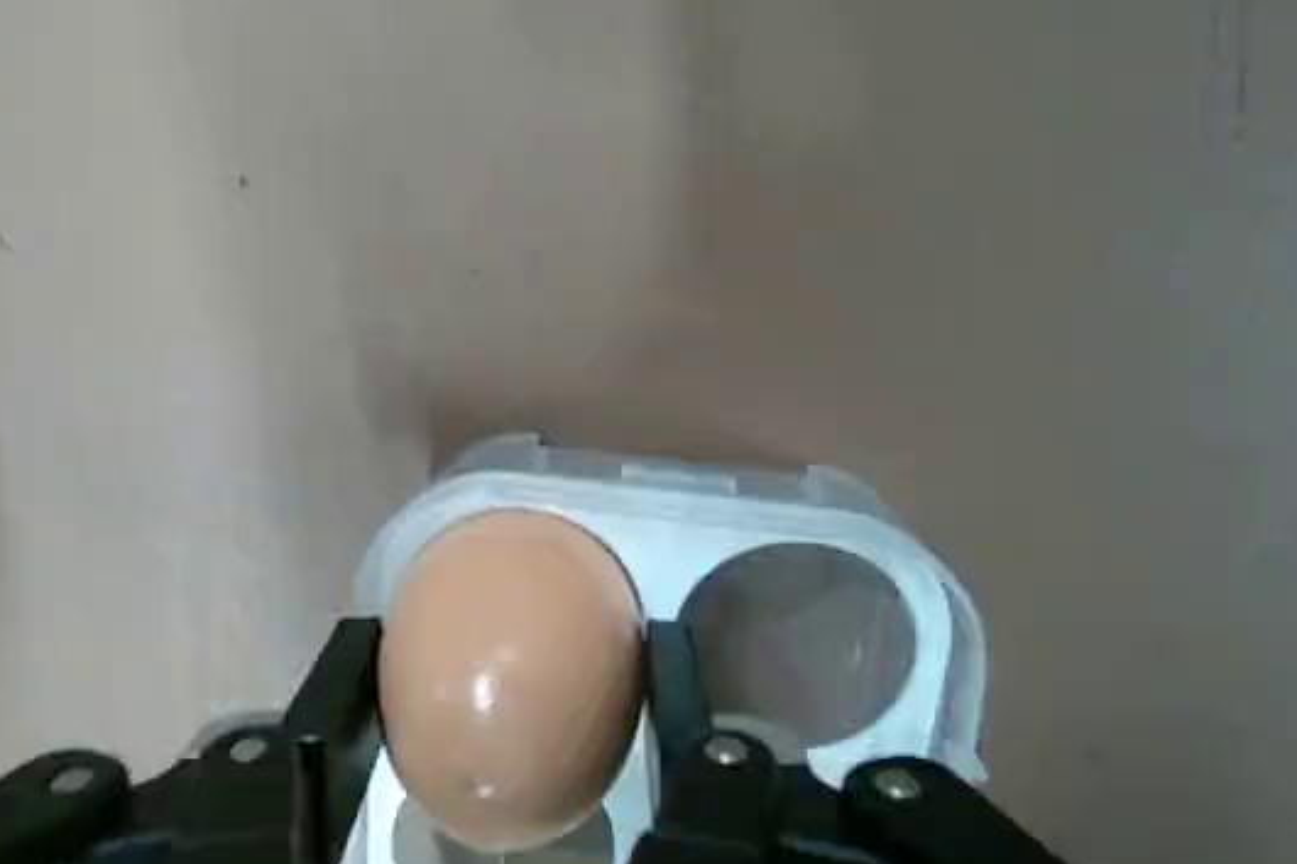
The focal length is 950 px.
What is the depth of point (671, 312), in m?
0.178
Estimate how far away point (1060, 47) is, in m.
0.164
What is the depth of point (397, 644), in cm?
14.1
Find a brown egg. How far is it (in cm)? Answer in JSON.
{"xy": [505, 666], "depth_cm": 13.4}
